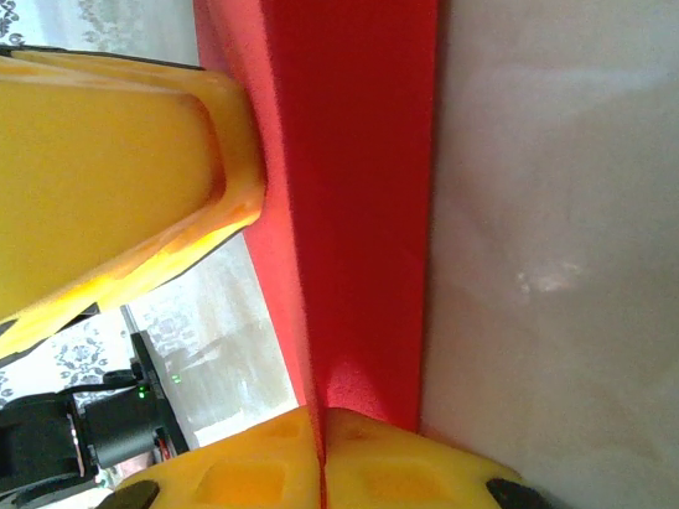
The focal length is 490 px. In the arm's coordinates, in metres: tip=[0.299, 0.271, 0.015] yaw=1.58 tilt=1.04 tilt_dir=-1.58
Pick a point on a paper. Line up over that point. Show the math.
Paper: pixel (352, 166)
Going straight down, the gripper lands at: (371, 413)
Offset right in the picture ≈ 0.008 m (measured parallel to the ground, though from here the point appears left of the landing spot)
Offset up in the picture ≈ 0.054 m
Picture right, in the arm's axes = (cos(yaw), sin(yaw)) = (cos(1.58), sin(1.58)) = (-0.009, 1.000)
Picture up, in the arm's axes = (-sin(yaw), cos(yaw)) = (-1.000, -0.009)
Move = offset right × picture right + offset up × picture up = 0.008 × (-0.009, 1.000) + 0.054 × (-1.000, -0.009) = (-0.054, 0.008) m
Goal = tip + move = (0.299, 0.271) + (-0.054, 0.008) = (0.245, 0.279) m
Distance to move = √((-0.054)² + 0.008²) = 0.055 m
Lined up to begin with (within 0.02 m)? 0.055 ≥ 0.02, so no
